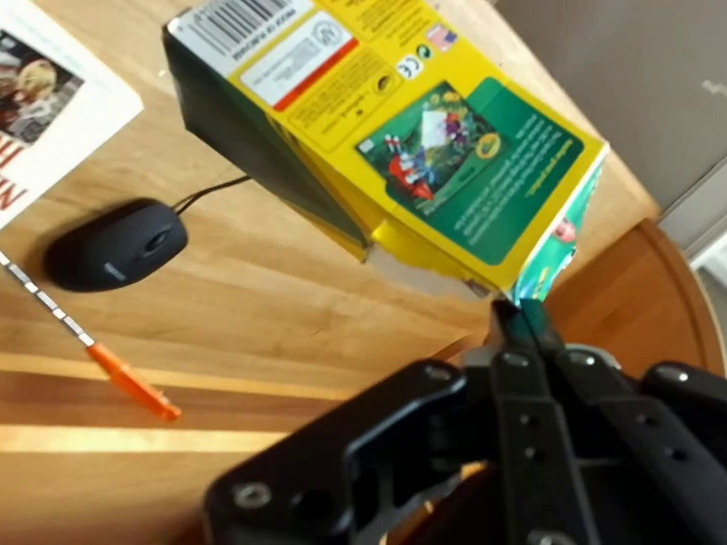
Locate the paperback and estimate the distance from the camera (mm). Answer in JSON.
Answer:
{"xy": [10, 152], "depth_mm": 362}

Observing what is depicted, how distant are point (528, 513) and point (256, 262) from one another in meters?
0.485

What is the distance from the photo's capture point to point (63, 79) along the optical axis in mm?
346

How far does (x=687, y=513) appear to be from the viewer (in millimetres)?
71

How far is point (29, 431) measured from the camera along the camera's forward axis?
35.0 centimetres

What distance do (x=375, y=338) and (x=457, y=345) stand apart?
16.1cm

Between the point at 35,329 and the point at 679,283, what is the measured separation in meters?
0.742

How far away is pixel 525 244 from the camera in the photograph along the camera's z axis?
0.481ft

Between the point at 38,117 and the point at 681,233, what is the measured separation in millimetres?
820

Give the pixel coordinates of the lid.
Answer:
[556, 246]

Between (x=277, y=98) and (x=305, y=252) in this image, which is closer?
(x=277, y=98)

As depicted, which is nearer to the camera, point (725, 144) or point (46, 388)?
point (46, 388)

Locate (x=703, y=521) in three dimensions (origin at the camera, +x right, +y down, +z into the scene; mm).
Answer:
(44, 32, 69)

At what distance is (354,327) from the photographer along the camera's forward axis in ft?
2.236

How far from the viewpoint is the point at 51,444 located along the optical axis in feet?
1.161

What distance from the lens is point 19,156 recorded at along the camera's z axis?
0.366 meters

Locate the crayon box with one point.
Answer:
(378,162)

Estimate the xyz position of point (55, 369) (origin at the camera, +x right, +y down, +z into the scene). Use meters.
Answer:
(-0.270, 0.086, 0.516)

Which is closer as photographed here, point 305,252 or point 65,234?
point 65,234

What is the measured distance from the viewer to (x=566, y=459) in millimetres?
85
